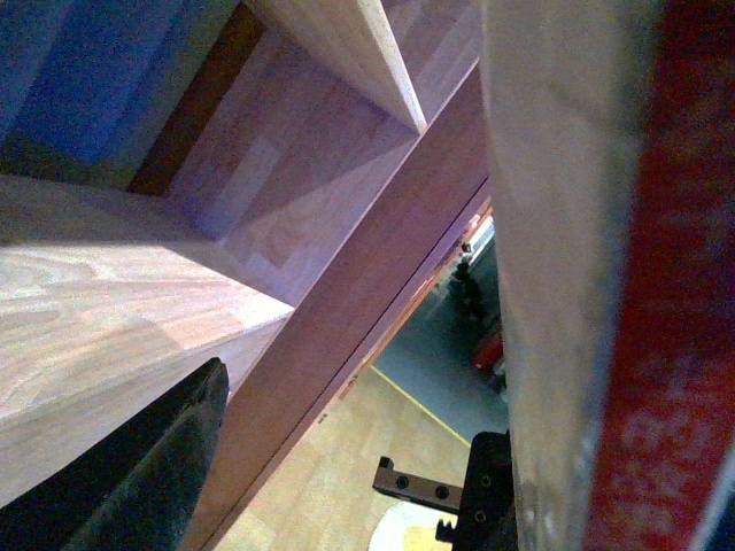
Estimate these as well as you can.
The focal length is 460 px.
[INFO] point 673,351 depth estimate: 6.5 centimeters
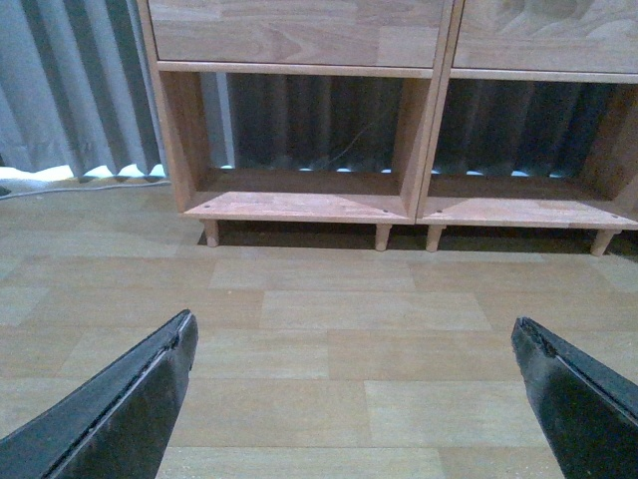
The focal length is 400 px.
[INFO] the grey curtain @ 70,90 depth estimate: 119.0 centimeters
